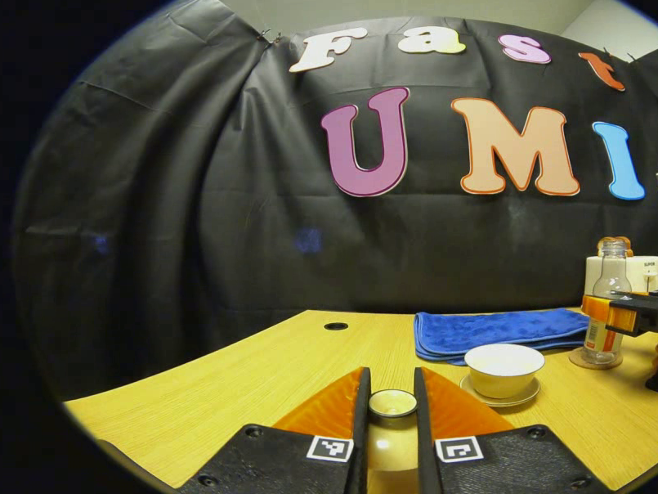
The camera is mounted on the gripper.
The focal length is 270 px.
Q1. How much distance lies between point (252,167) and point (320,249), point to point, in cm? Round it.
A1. 34 centimeters

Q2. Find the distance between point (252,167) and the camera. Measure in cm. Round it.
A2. 71 centimeters

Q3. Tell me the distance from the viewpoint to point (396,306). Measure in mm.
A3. 634 millimeters

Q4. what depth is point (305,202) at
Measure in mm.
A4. 717 millimeters

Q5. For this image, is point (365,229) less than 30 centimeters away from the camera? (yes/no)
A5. no

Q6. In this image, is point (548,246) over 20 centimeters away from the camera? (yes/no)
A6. yes

